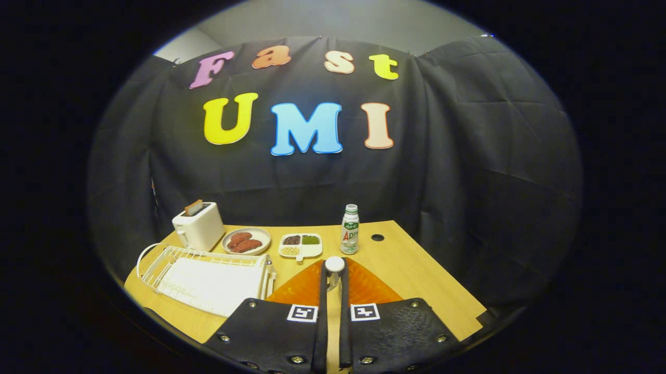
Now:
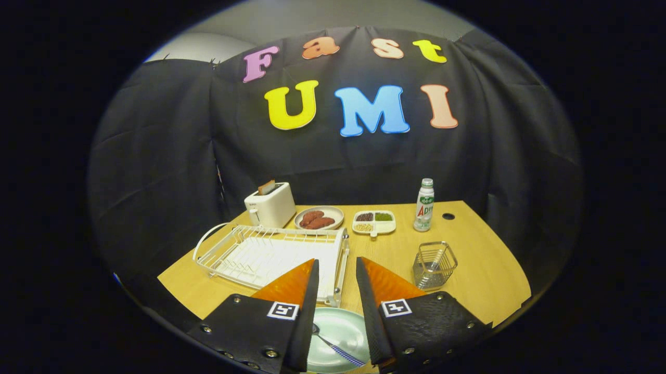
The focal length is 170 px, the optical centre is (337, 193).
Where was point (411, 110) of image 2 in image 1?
[346, 130]
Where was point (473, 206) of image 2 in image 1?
[404, 226]
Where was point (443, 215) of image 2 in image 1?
[372, 236]
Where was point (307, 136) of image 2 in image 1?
[239, 153]
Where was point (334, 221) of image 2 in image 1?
[261, 244]
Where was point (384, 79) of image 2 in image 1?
[325, 96]
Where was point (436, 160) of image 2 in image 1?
[367, 180]
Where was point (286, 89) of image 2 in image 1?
[225, 100]
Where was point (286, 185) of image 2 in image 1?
[213, 205]
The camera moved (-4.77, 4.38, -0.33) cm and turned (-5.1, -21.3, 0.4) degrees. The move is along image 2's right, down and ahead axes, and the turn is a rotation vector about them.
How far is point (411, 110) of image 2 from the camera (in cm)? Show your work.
Match in image 1: (346, 130)
Lens distortion: too large to triangulate
Depth ≈ 72.7 cm
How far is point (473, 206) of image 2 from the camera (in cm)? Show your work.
Match in image 1: (404, 226)
Lens distortion: too large to triangulate
Depth ≈ 79.0 cm
